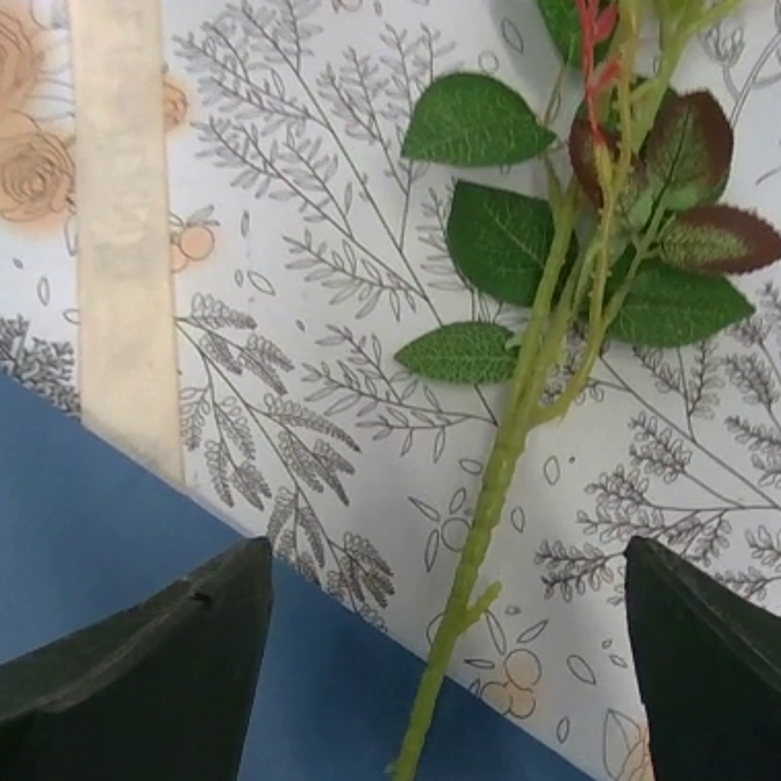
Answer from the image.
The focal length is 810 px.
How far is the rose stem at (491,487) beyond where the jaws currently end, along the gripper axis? 3.8 cm
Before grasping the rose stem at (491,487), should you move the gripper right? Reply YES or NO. YES
